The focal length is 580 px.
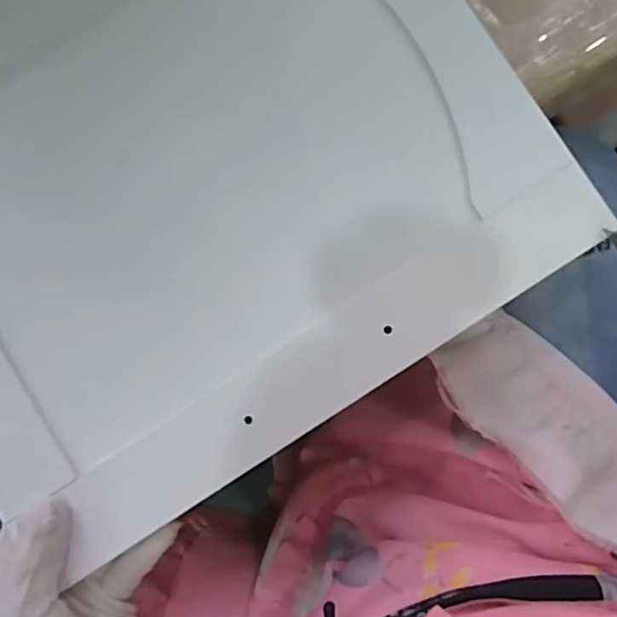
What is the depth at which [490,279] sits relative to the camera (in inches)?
13.03

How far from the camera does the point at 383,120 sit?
1.167ft

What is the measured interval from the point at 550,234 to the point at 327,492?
0.302 metres

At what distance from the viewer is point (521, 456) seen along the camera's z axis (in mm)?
363

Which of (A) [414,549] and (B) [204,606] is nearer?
(A) [414,549]

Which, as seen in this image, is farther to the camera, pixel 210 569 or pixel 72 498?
pixel 210 569

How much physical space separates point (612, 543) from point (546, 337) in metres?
0.138

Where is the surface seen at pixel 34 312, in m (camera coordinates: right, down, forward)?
(-0.158, 0.002, 0.373)

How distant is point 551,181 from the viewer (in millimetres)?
328

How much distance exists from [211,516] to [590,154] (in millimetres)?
426

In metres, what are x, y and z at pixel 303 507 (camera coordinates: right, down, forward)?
(0.001, 0.168, 0.498)

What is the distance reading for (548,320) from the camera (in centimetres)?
39.4

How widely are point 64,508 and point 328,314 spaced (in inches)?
7.14

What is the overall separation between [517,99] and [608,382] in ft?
0.653

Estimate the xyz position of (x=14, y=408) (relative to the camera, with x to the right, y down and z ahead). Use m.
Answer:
(-0.164, 0.057, 0.361)

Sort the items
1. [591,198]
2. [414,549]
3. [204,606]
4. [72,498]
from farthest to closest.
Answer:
[204,606] > [414,549] > [72,498] > [591,198]

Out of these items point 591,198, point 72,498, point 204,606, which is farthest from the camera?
point 204,606

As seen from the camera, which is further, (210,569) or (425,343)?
(210,569)

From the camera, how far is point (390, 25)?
1.163 ft

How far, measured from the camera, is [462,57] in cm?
34.2

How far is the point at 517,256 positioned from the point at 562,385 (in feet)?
0.358

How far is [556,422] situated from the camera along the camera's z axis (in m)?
0.366

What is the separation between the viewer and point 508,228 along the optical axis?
33.1 centimetres
